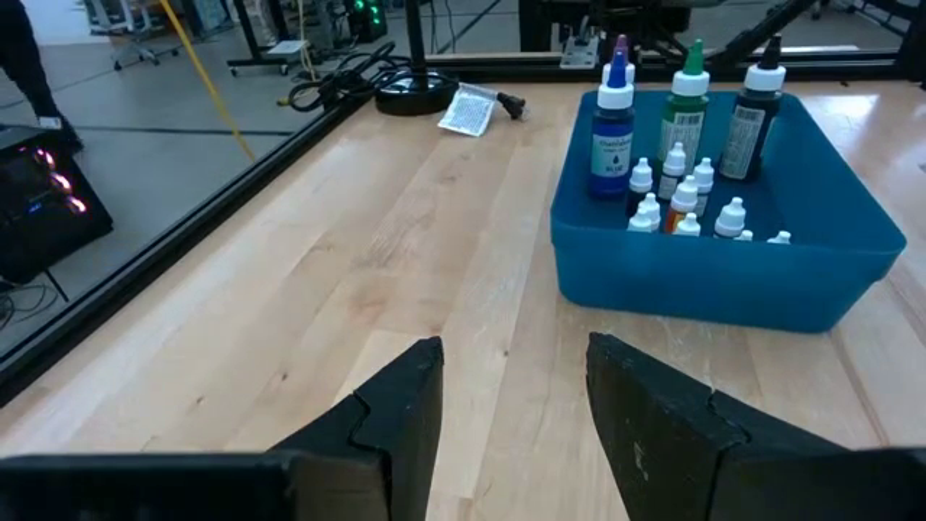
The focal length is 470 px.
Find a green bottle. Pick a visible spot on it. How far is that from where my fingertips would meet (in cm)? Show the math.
Where the fingertips would meet: pixel (510, 347), depth ≈ 11.0 cm
Green bottle: pixel (686, 103), depth ≈ 38.8 cm
Forward = object depth - fingertip depth = 38.8 - 11.0 = 27.8 cm
Right of the fingertips ≈ 17.3 cm
Down from the fingertips ≈ -15.4 cm
Straight-line distance = √(forward² + right² + down²) = √(27.8² + 17.3² + (-15.4)²) = 36.2 cm
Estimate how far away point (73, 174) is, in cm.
172.9
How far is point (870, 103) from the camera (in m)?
0.571
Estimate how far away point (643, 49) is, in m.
0.706
